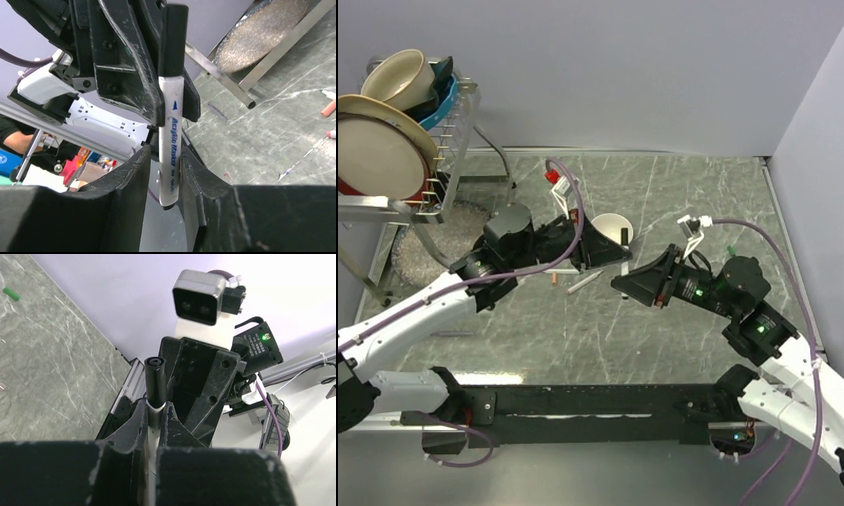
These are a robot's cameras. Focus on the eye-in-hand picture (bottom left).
Q: How far from the camera would you say the green cap at (10,293) is?
A: ~45.8 cm.
Q: I want to know how far the surface at (41,317) is from the camera.
A: ~50.3 cm.
Q: Which one is more distant from the lens: the surface at (140,275) or the surface at (130,322)?
A: The surface at (130,322).
Q: Can you measure the surface at (236,408) to the green cap at (10,293)?
A: ~60.7 cm.
Q: Determine whether the surface at (98,370) or the surface at (214,304) is closer to the camera.
A: The surface at (214,304).
Q: Estimate how far from the lens the surface at (236,408) is.
A: ~54.7 cm.
